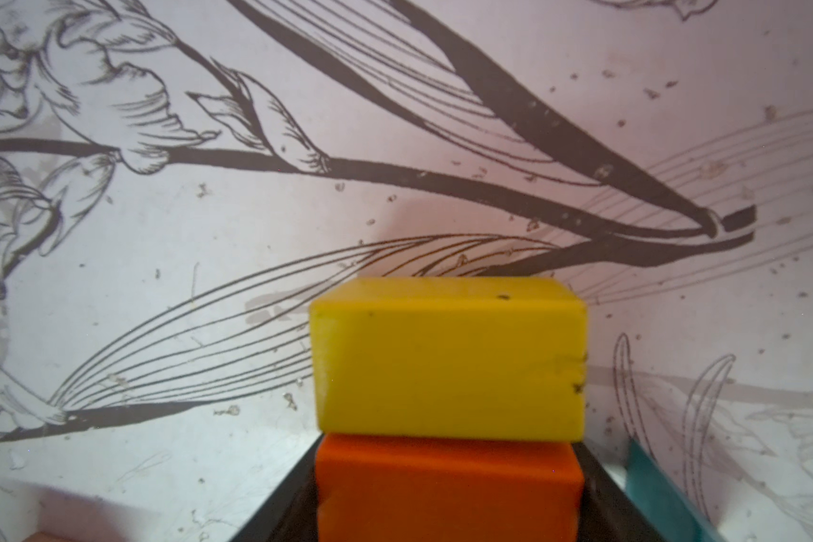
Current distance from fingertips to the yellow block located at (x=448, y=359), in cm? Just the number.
4.0
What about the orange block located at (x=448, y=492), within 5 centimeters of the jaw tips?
yes
